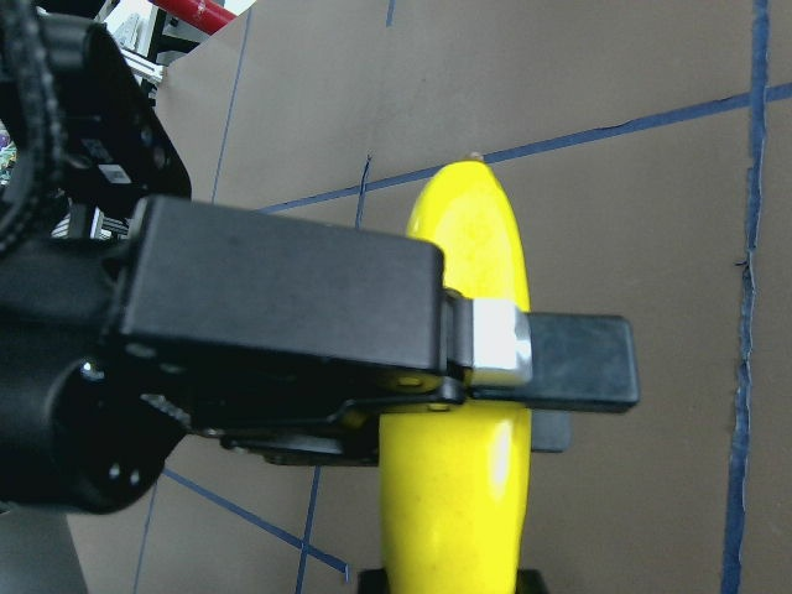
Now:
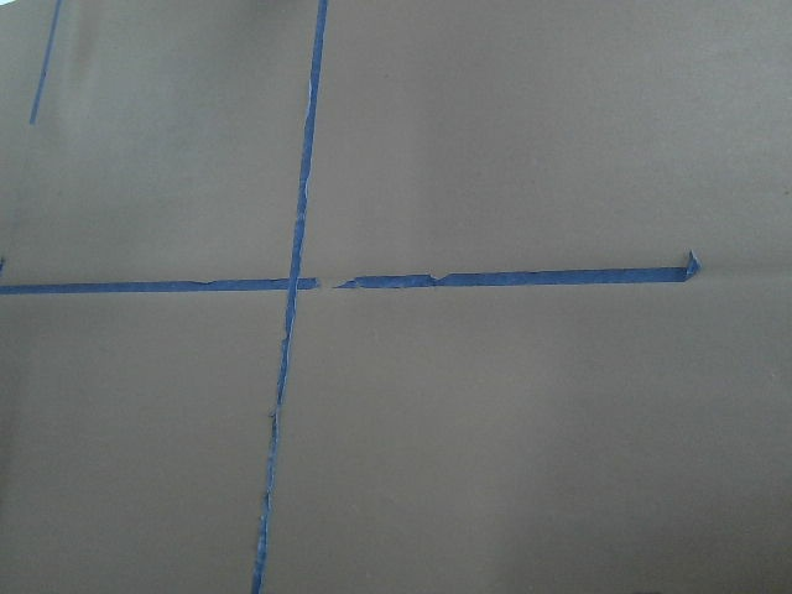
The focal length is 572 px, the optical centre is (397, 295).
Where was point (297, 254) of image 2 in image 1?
[761, 59]
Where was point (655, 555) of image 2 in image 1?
out of view
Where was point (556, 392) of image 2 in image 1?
out of view
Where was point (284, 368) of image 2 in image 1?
[754, 203]
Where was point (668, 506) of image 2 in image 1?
out of view
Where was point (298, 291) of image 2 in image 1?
[769, 104]
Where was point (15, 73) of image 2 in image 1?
out of view
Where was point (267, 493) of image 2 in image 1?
[743, 361]
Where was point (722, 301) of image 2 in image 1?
out of view
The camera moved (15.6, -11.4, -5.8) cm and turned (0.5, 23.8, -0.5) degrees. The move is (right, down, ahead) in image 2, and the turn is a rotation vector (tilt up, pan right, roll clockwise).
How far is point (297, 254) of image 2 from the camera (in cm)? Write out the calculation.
Same point in image 1: (761, 59)
Lens distortion: small
With the camera's turn undone = (761, 59) rotated by (-0.5, -23.8, 0.5) degrees = (485, 101)
Parallax in x = 485 − 297 = 188 px
Pixels from centre = 485 − 397 = 88 px
Depth = (focal length × move right − pixels from centre × move ahead) / parallax = (572 × 15.6 − 88 × (-5.8)) / 188 = (8923.2 − (-510.4)) / 188 = 9433.6 / 188 = 50.2 cm
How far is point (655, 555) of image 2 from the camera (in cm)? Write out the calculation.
Same point in image 1: out of view, so can't triangulate
Depth ≈ 34.8 cm
